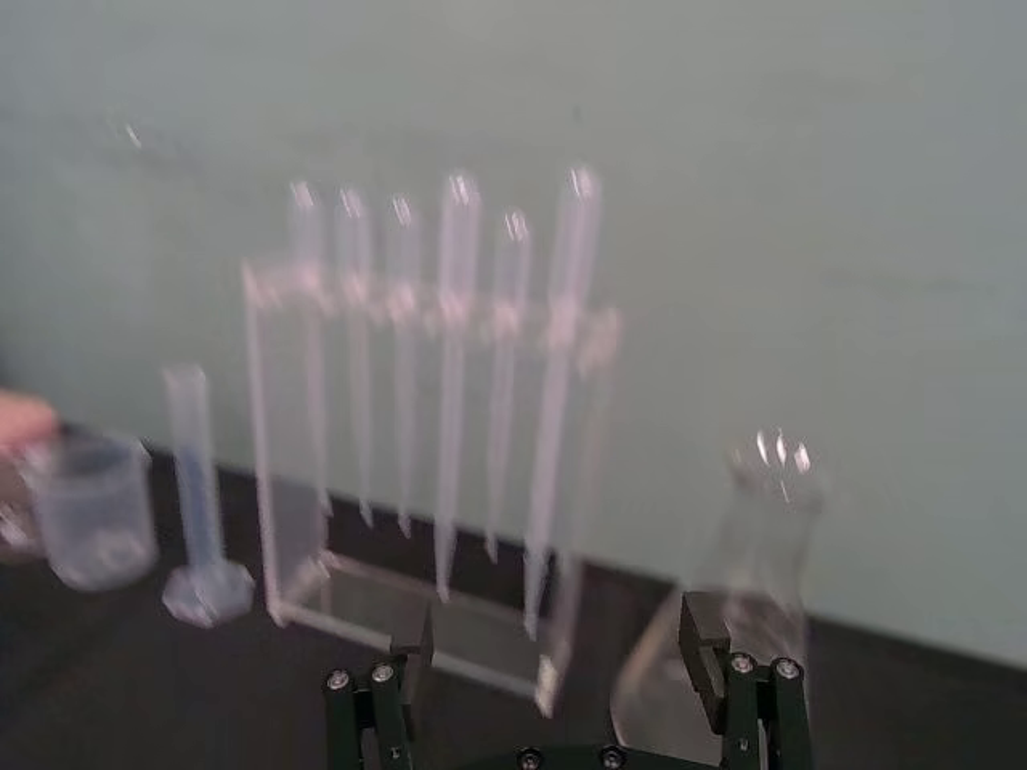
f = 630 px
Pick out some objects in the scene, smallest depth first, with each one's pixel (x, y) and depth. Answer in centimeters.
clear plastic pipette: [573, 257], 23.4 cm
clear plastic pipette: [461, 210], 23.8 cm
clear graduated cylinder: [755, 565], 23.9 cm
clear plastic pipette: [352, 217], 25.7 cm
clear plastic pipette: [305, 210], 26.0 cm
clear graduated cylinder: [185, 385], 29.3 cm
clear plastic beaker: [92, 504], 32.4 cm
clear plastic pipette: [211, 589], 34.2 cm
clear test tube rack: [342, 374], 73.2 cm

